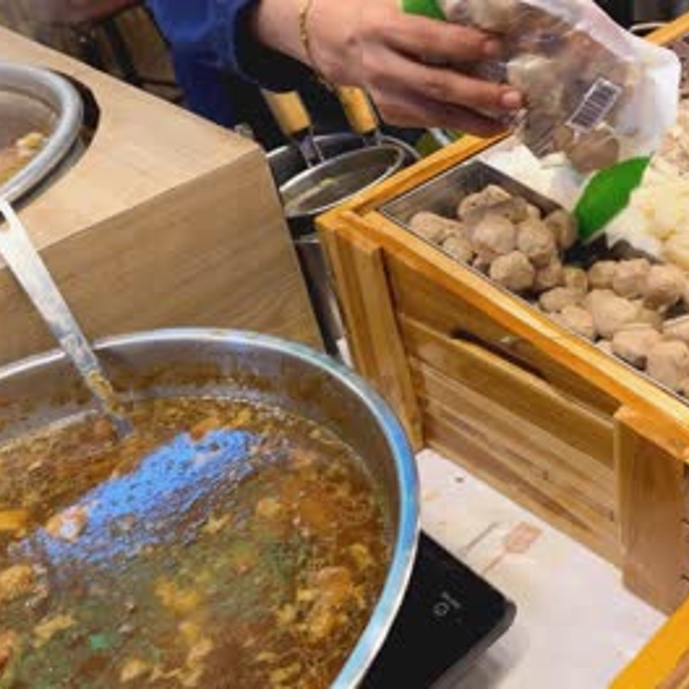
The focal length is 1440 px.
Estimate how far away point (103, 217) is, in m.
1.053
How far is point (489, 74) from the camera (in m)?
1.011
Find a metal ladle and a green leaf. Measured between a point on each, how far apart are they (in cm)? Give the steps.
Metal ladle: at (50, 306), depth ≈ 101.5 cm
Green leaf: at (609, 197), depth ≈ 110.9 cm
Offset across the image ≈ 40.8 cm
Depth offset = 110.9 − 101.5 = 9.4 cm
Distance = √(offset across the image² + depth offset²) = √(40.8² + 9.4²) = 41.9 cm
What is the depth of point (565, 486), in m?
1.072
